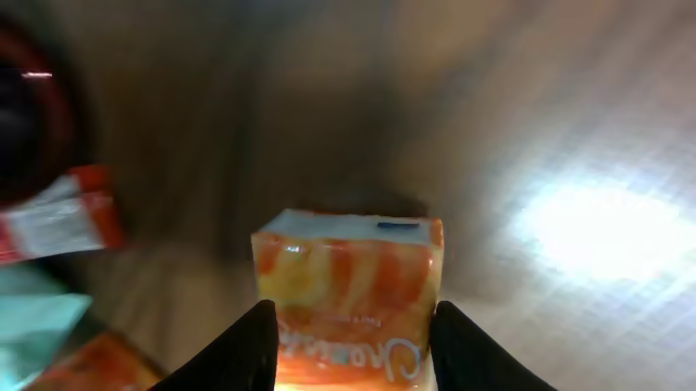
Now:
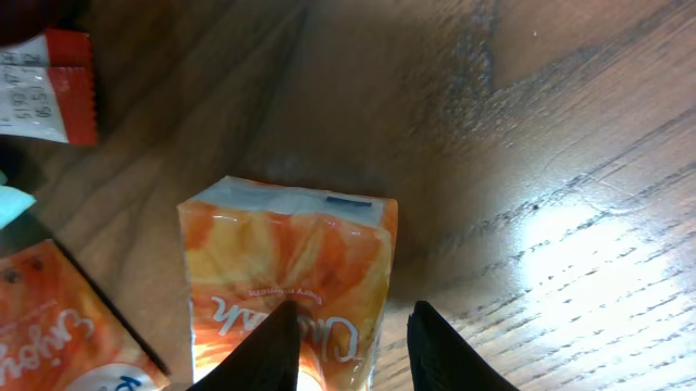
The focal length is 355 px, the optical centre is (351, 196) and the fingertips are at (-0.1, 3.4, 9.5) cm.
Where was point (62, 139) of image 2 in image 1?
[100, 246]
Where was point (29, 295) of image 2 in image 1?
[98, 379]
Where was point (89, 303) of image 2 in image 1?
[146, 374]
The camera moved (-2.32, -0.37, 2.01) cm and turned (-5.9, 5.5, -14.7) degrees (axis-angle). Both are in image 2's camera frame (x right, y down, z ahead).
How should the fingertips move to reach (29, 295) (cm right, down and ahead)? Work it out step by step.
In image 1: (98, 379)
Lens distortion: small
Without the rotation = (98, 379) rotated by (5.9, -5.5, 14.7) degrees = (18, 272)
Parallax in y = 272 − 295 = -23 px
Pixels from centre = 272 − 196 = 76 px
Depth = (focal length × move down − pixels from centre × move ahead) / parallax = (355 × (-0.37) − 76 × 2.01) / (-23) = (-131.35 − 152.76) / (-23) = -284.11 / (-23) = 12.4 cm
Right of the camera ≈ -11.4 cm
Down from the camera ≈ 3.5 cm
Offset = (right, down, depth) − fingertips = (-11.4, 3.5, 12.4) − (-0.1, 3.4, 9.5) = (-11.3, 0.1, 2.9) cm
Between the fingers? no
